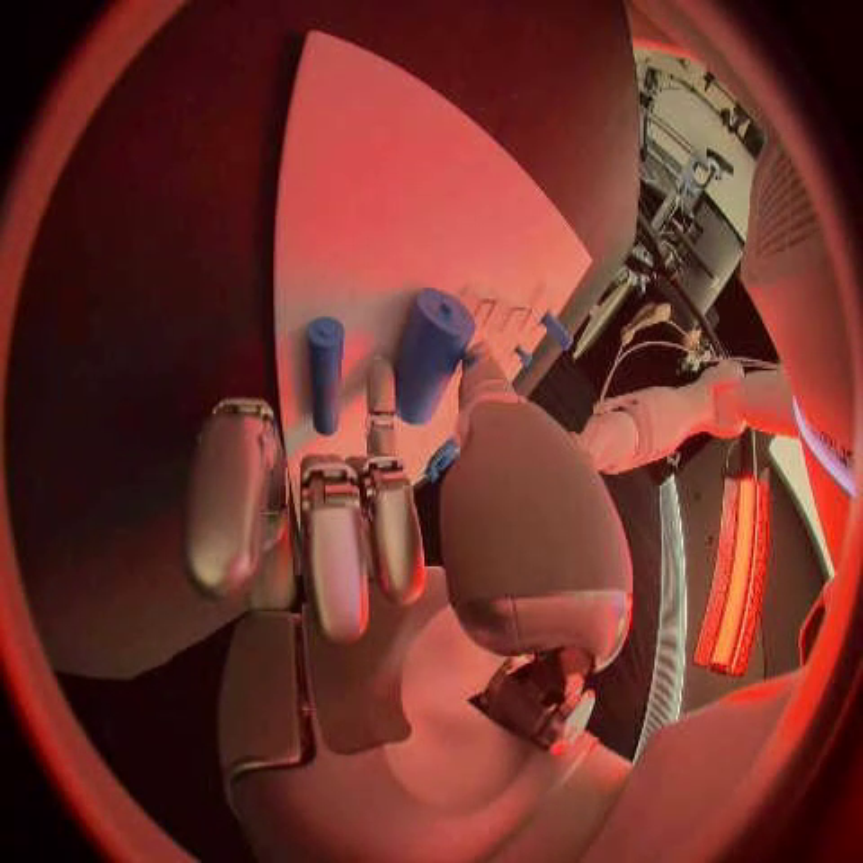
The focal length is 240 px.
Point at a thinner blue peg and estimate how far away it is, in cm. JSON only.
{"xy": [324, 373], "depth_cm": 9.1}
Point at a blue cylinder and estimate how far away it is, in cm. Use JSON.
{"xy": [432, 353], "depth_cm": 11.6}
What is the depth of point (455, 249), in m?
0.111
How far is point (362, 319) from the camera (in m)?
0.106
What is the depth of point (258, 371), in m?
0.086
